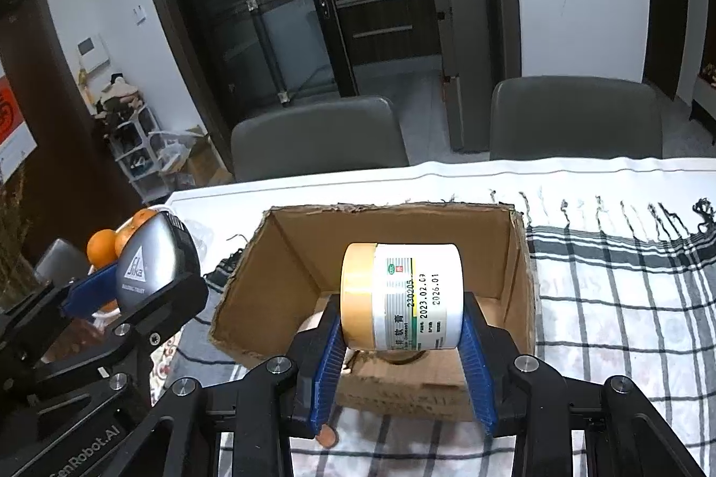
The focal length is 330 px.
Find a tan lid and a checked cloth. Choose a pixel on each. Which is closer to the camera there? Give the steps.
Tan lid: at (355, 287), depth ≈ 9.8 cm
Checked cloth: at (663, 313), depth ≈ 28.7 cm
Compare the depths: 9.8 < 28.7
Closer: tan lid
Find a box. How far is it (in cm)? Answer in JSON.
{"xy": [284, 280], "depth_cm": 32.3}
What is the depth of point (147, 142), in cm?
133.3
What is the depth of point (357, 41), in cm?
288.7
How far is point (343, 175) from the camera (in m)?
0.587
